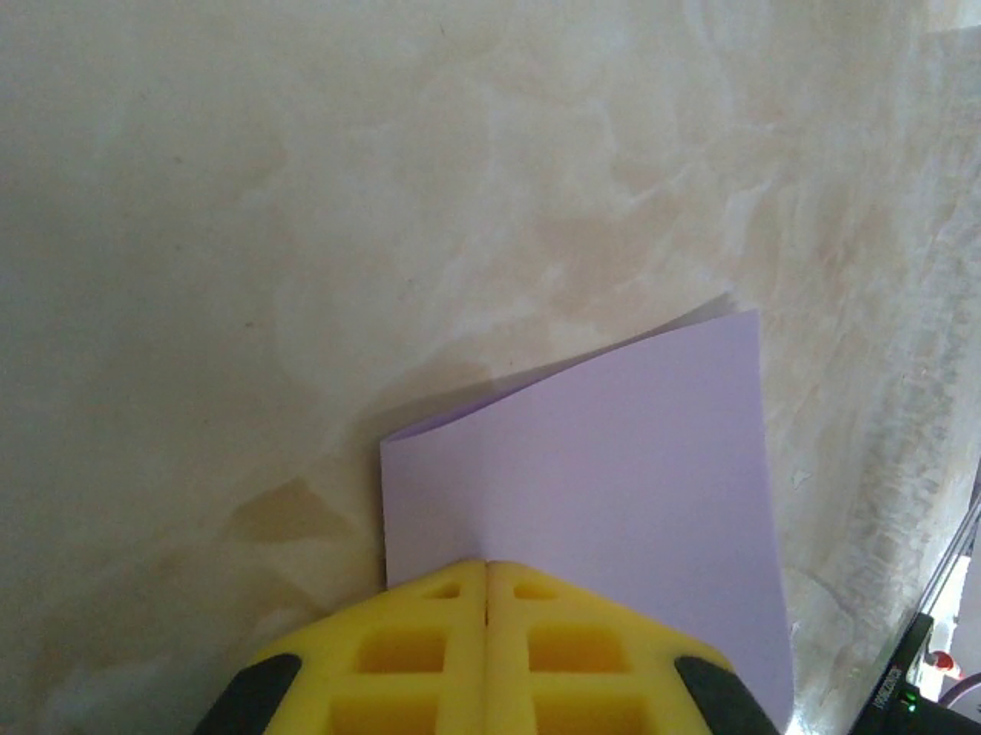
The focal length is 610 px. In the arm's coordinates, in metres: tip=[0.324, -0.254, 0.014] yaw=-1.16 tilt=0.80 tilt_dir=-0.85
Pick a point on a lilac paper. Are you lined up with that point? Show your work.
Lilac paper: pixel (615, 475)
Going straight down, the gripper lands at: (478, 588)
Offset right in the image ≈ 0.034 m
Offset up in the image ≈ 0.009 m
Image right, in the arm's axes = (cos(yaw), sin(yaw)) = (cos(-1.16), sin(-1.16)) = (0.399, -0.917)
Image up, in the arm's axes = (-sin(yaw), cos(yaw)) = (0.917, 0.399)
Move = offset right * image right + offset up * image up = 0.034 * (0.399, -0.917) + 0.009 * (0.917, 0.399) = (0.022, -0.028) m
Target = tip + move = (0.324, -0.254) + (0.022, -0.028) = (0.346, -0.282) m
Length of the move = sqrt(0.022^2 + (-0.028)^2) = 0.036 m
Lined up (within 0.02 m)? 0.036 >= 0.02, so no
